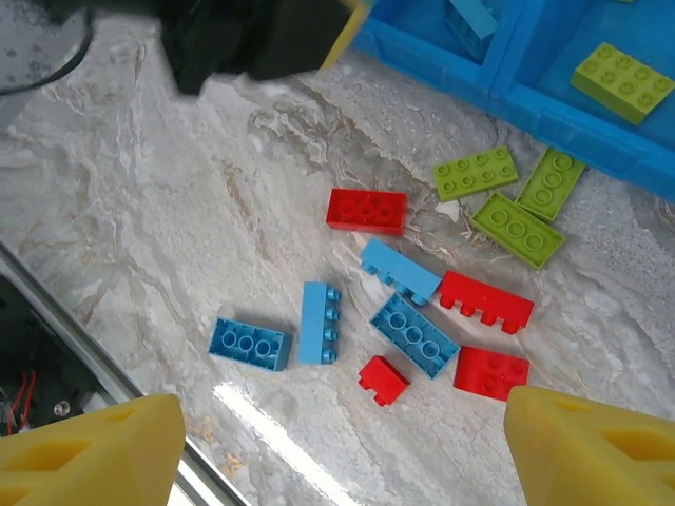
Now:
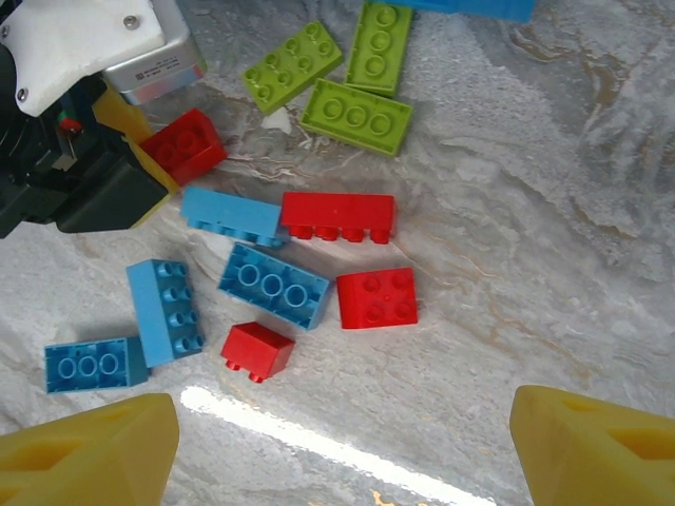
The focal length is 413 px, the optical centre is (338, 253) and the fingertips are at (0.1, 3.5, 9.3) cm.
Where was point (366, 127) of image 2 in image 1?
[522, 240]
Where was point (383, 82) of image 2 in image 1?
[545, 211]
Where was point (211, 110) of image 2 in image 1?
[397, 182]
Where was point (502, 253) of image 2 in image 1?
[604, 375]
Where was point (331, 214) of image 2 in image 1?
[480, 299]
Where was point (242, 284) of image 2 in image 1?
[389, 325]
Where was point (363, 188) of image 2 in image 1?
[504, 284]
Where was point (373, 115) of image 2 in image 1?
[531, 233]
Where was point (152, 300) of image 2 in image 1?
[317, 313]
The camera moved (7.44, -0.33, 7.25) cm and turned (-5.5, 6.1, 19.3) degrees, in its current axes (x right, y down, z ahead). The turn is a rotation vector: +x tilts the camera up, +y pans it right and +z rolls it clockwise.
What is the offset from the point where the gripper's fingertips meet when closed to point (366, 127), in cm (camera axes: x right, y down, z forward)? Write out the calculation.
Match in image 1: (522, 240)
Lens distortion: small
Without the rotation = (522, 240) rotated by (5.5, -6.1, -19.3) degrees = (454, 150)
Parallax in x = 454 - 366 = 88 px
Pixels from centre = 454 - 338 = 116 px
Depth = (focal length · move right - pixels from centre · move ahead) / parallax = (413 · 7.44 - 116 · 7.25) / 88 = (3072.72 - 841) / 88 = 2231.72 / 88 = 25.4 cm
Right of the camera = (x - centre x) · depth / focal length = (366 - 338) · 25.4 / 413 = 1.7 cm
Down from the camera = (y - centre y) · depth / focal length = (127 - 253) · 25.4 / 413 = -7.7 cm
From the fingertips = (right, down, depth) - fingertips = (1.7, -7.7, 25.4) - (0.1, 3.5, 9.3) = (1.6, -11.2, 16.1) cm
If I closed now, would that point be between the fingertips? no
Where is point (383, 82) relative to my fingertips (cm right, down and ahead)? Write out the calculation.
Match in image 1: (545, 211)
Lens distortion: small
Without the rotation = (545, 211) rotated by (5.5, -6.1, -19.3) degrees = (466, 116)
Parallax in x = 466 - 383 = 83 px
Pixels from centre = 466 - 338 = 128 px
Depth = (focal length · move right - pixels from centre · move ahead) / parallax = (413 · 7.44 - 128 · 7.25) / 83 = (3072.72 - 928) / 83 = 2144.72 / 83 = 25.8 cm
Right of the camera = (x - centre x) · depth / focal length = (383 - 338) · 25.8 / 413 = 2.8 cm
Down from the camera = (y - centre y) · depth / focal length = (82 - 253) · 25.8 / 413 = -10.7 cm
From the fingertips = (right, down, depth) - fingertips = (2.8, -10.7, 25.8) - (0.1, 3.5, 9.3) = (2.7, -14.2, 16.5) cm
If I closed now, would that point be between the fingertips? no
